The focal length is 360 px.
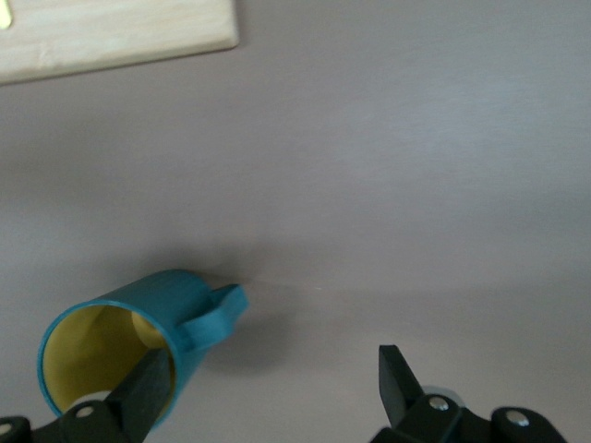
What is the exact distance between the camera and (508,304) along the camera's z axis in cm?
26.9

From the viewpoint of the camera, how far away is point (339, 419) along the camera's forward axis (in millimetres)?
285

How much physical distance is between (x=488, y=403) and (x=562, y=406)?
5.5 centimetres

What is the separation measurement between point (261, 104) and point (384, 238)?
0.452ft

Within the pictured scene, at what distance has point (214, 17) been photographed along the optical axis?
25.3 centimetres

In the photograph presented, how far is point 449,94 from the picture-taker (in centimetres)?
25.9

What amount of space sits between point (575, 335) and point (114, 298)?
321 mm

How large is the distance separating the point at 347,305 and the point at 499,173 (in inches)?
5.91

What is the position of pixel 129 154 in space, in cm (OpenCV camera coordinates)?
(-13.2, -5.4, 27.9)

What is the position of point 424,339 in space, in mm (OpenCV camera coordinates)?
(98, 90, 276)

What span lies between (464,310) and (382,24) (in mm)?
222

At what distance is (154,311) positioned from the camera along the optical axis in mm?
198

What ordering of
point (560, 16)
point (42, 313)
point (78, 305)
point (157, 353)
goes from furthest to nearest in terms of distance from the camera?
point (42, 313), point (560, 16), point (78, 305), point (157, 353)

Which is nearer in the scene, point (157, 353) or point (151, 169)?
point (157, 353)

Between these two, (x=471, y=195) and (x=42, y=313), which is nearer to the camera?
(x=471, y=195)

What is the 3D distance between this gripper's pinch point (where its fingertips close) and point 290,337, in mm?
124

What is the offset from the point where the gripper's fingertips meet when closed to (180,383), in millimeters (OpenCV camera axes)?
(-54, 29, 33)

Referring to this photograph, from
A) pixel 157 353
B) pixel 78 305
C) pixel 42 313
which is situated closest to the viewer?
pixel 157 353

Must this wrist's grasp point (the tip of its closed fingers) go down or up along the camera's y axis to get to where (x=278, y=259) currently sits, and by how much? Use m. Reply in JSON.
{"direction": "up", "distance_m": 0.031}

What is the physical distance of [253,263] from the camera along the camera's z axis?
0.280 metres

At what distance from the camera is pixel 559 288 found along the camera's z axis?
0.869 ft

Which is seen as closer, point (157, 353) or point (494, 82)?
point (157, 353)

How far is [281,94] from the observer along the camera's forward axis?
0.268m

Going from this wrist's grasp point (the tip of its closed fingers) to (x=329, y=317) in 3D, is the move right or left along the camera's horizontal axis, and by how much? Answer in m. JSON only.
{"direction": "right", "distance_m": 0.035}

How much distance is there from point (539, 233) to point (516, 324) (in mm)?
71

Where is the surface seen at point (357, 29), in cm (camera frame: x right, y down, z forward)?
(4.4, -14.2, 26.0)

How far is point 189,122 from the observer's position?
27.5 centimetres
